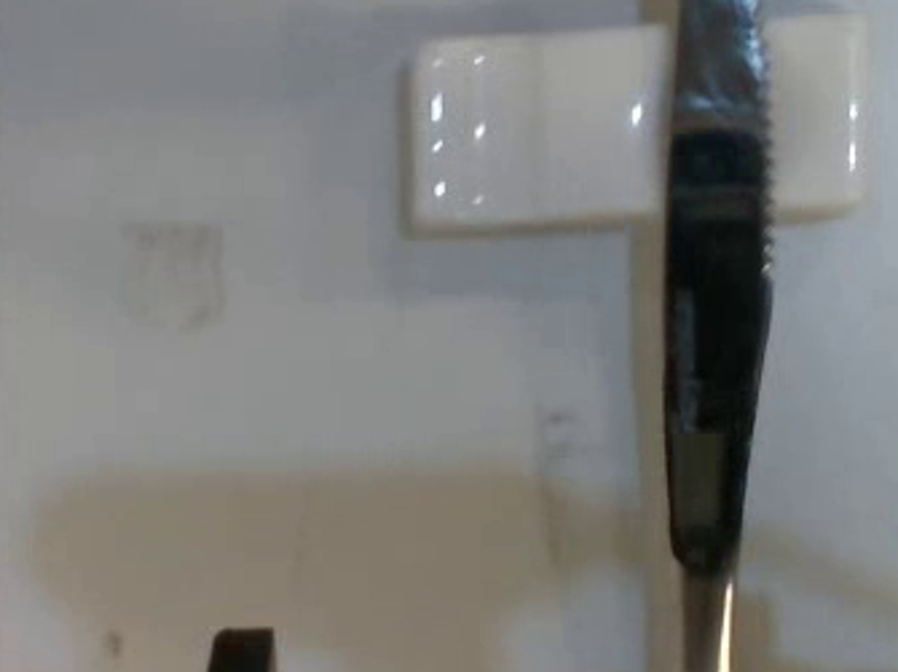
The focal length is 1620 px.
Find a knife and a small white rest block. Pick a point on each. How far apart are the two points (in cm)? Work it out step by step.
Knife: at (719, 129), depth ≈ 26.2 cm
Small white rest block: at (540, 129), depth ≈ 27.0 cm
Difference in the image plane ≈ 2.8 cm
Depth difference = 27.0 − 26.2 = 0.8 cm
Distance = √(difference in the image plane² + depth difference²) = √(2.8² + 0.8²) = 2.9 cm
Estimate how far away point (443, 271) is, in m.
0.288
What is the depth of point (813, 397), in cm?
27.8
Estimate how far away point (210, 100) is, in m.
0.294
